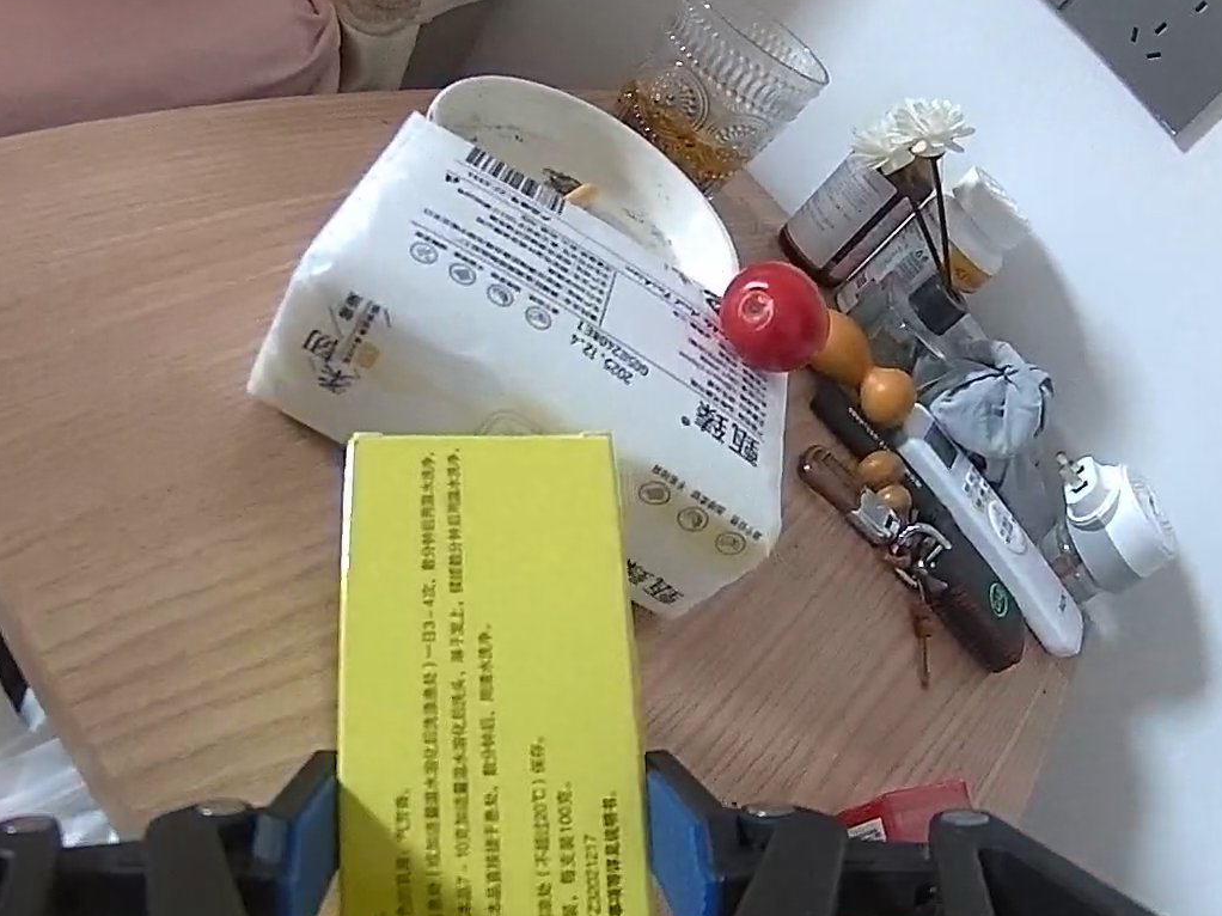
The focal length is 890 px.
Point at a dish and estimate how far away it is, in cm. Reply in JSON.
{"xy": [582, 141], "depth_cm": 35.7}
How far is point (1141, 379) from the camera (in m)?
0.376
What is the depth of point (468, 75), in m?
0.571
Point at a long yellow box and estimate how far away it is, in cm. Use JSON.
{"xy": [487, 679], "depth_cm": 12.7}
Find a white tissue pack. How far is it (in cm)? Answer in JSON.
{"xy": [511, 344], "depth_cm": 20.2}
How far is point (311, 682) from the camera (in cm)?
20.2
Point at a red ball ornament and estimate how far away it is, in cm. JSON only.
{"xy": [770, 315], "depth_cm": 22.5}
